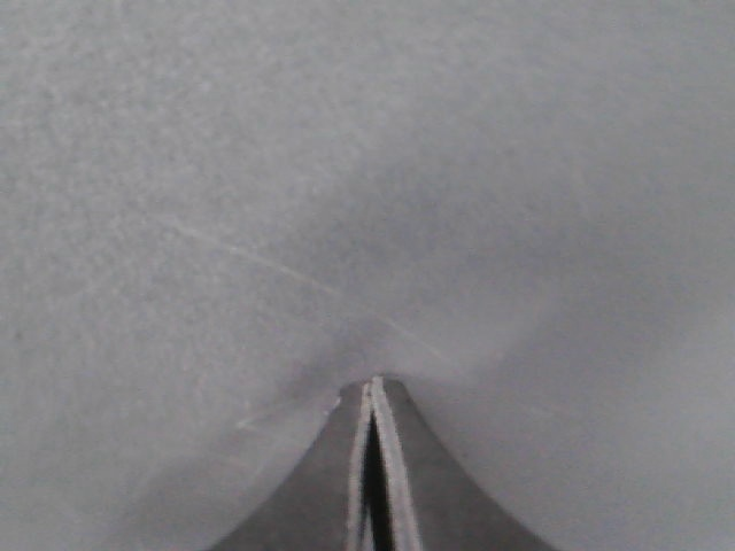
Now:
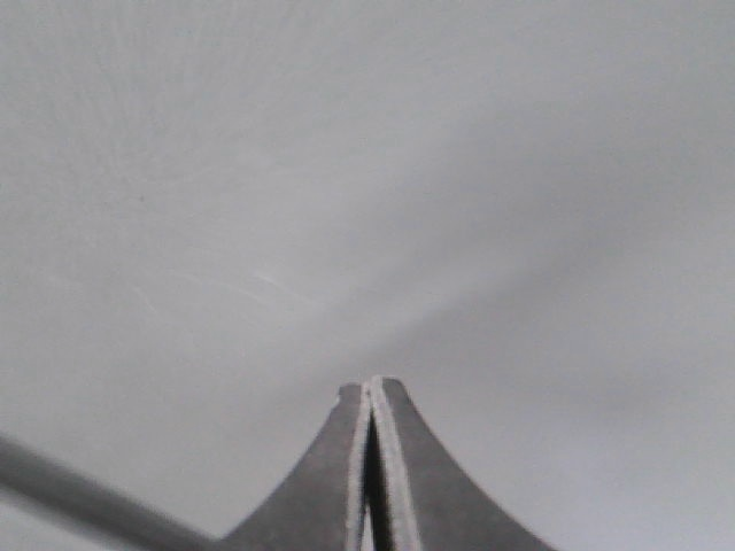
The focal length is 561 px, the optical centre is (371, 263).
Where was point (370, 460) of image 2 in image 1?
on the gripper
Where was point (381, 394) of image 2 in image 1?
on the gripper
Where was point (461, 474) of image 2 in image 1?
on the gripper
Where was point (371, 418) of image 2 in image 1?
on the gripper
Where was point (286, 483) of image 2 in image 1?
on the gripper
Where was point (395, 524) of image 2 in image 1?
on the gripper
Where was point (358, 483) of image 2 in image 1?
on the gripper
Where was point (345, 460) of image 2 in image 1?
on the gripper
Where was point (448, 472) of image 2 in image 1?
on the gripper
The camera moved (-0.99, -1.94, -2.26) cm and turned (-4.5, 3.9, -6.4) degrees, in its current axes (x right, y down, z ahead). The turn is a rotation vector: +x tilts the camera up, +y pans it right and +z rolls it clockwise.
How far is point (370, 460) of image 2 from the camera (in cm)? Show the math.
Same point in image 1: it moves with the camera, so can't triangulate
Depth by eye ≈ 8.9 cm
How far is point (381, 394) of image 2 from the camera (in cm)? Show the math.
Same point in image 1: it moves with the camera, so can't triangulate
Depth by eye ≈ 10.7 cm
